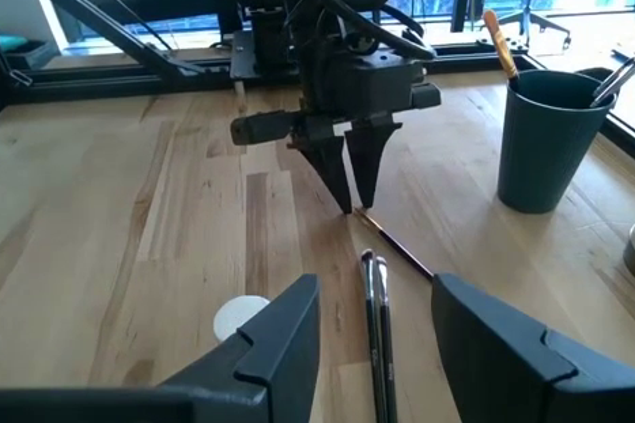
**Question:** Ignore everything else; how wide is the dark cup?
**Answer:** 7.0 centimeters

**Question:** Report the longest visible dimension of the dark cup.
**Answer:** 12.1 centimeters

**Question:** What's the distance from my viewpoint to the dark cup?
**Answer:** 33.1 centimeters

